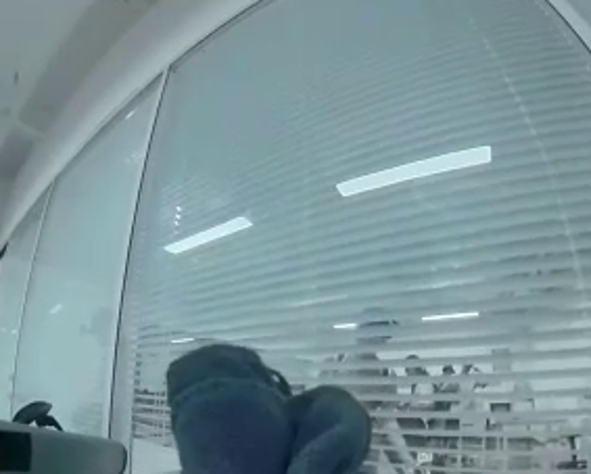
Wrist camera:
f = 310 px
Is the point at 155,274 farther from the camera than the point at 297,351?
Options: No | Yes

Yes

Is the point at 414,447 farther from the camera than the point at 117,335?
Options: No | Yes

No

Is the point at 57,65 farther from the camera than the point at 99,337?
Options: No | Yes

Yes

From this vantage point, how far off is the point at 138,268?
Options: 74.9 centimetres | 44.9 centimetres | 27.0 centimetres | 124.8 centimetres

74.9 centimetres

If I drew a straight line from the point at 57,65 to the point at 414,447, how long would it be?
Options: 631.6 centimetres | 289.4 centimetres

289.4 centimetres

